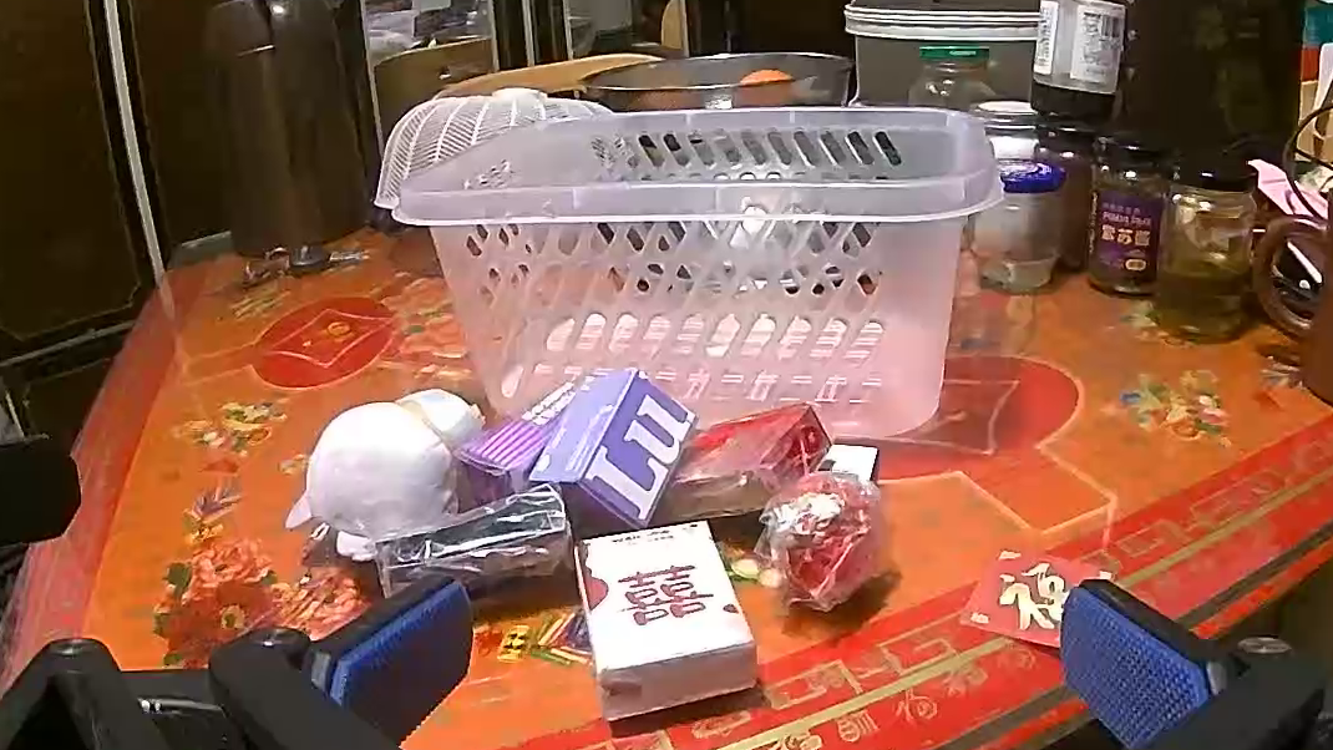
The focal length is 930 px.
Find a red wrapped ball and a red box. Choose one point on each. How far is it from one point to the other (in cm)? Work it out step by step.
Red wrapped ball: pixel (822, 536), depth ≈ 32.0 cm
Red box: pixel (754, 442), depth ≈ 37.5 cm
Gap across the image ≈ 3.8 cm
Depth gap = 37.5 − 32.0 = 5.5 cm
Distance = √(gap across the image² + depth gap²) = √(3.8² + 5.5²) = 6.7 cm
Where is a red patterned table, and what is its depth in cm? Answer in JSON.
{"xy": [1152, 455], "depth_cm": 42.1}
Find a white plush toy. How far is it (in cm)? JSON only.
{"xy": [381, 460], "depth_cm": 35.3}
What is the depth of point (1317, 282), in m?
0.516
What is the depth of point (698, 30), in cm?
149.0
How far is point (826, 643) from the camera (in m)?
0.323
